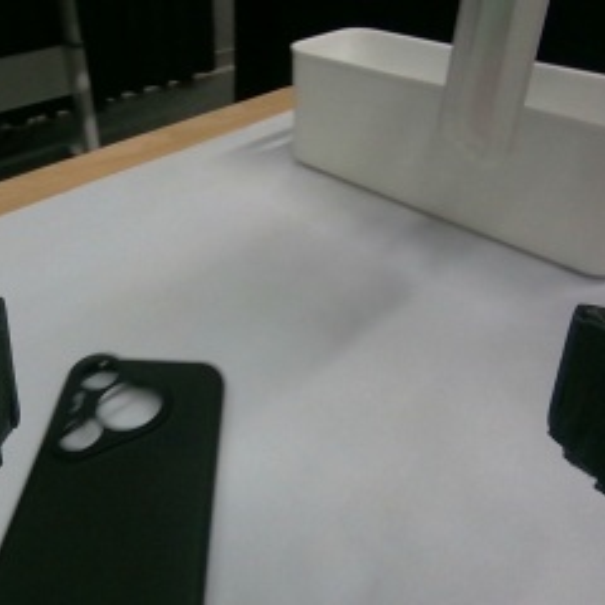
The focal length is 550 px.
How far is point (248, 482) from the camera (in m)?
0.231
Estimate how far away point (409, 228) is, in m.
0.394
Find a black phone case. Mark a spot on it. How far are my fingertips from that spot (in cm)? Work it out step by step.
Where the fingertips would meet: pixel (278, 339), depth ≈ 11.4 cm
Black phone case: pixel (114, 502), depth ≈ 21.3 cm
Ahead = object depth - fingertip depth = 21.3 - 11.4 = 9.9 cm
Right of the fingertips ≈ -5.5 cm
Down from the fingertips ≈ 7.0 cm
Total distance = sqrt(ahead^2 + right^2 + down^2) = sqrt(9.9^2 + (-5.5)^2 + 7.0^2) = 13.3 cm
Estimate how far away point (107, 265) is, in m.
0.358
